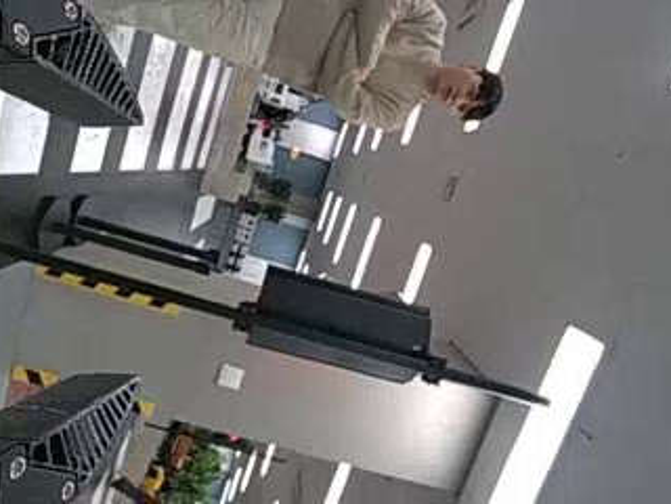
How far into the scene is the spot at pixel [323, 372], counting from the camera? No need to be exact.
245 cm.
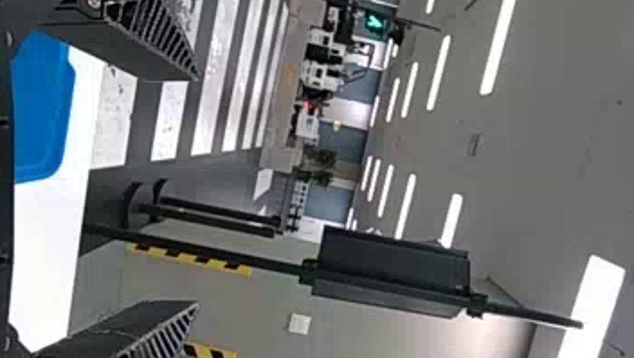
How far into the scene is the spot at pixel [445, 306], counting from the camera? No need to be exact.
170 cm.
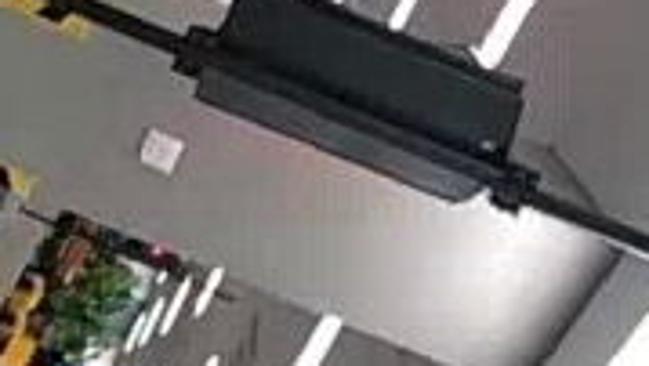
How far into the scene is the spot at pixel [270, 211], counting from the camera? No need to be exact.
255 cm.
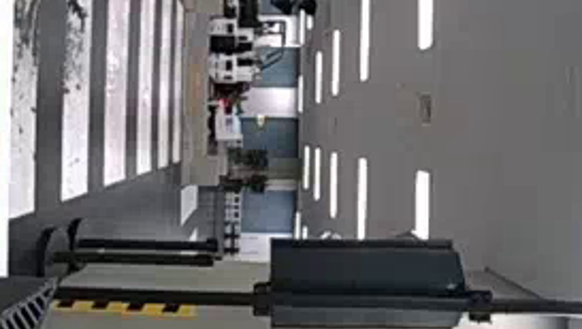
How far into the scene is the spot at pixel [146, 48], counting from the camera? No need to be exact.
416 cm.
